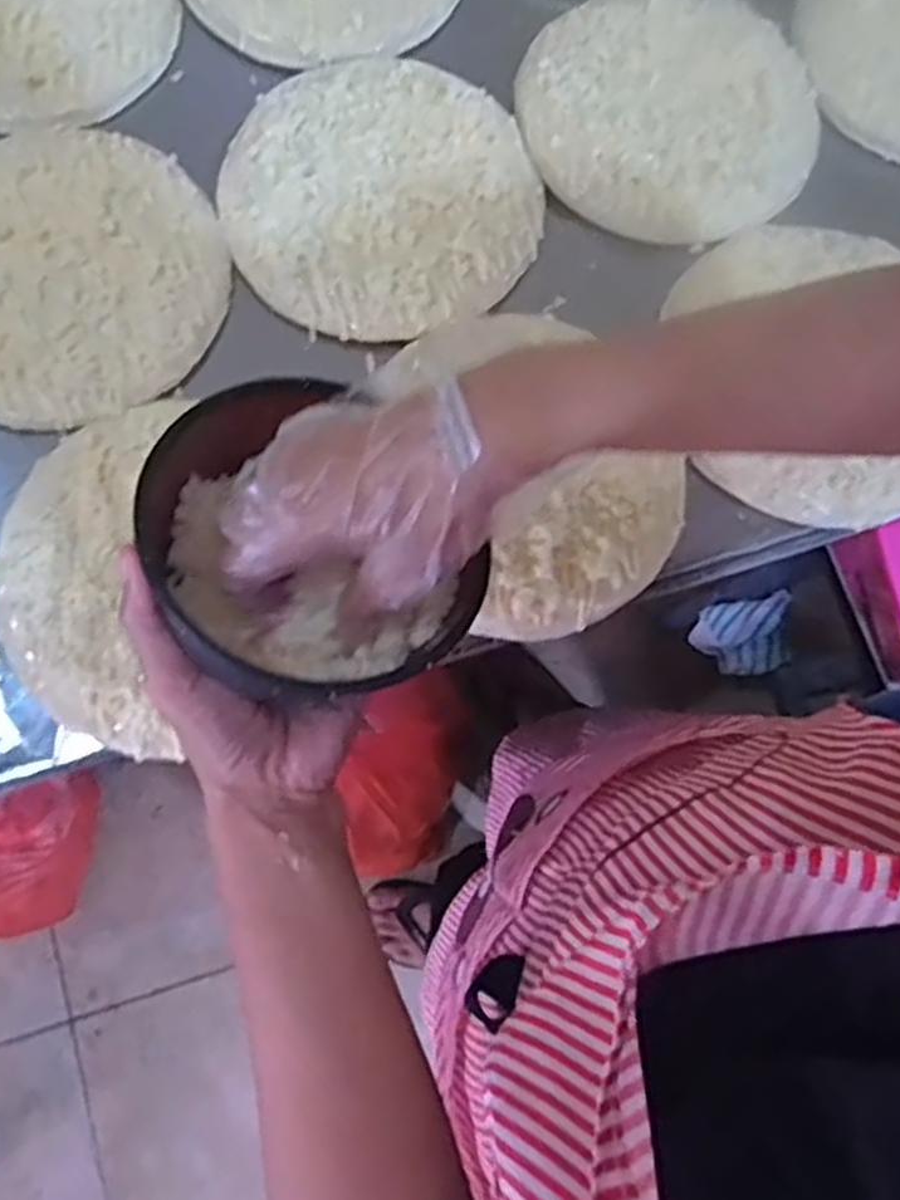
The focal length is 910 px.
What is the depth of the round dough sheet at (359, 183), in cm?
58.1
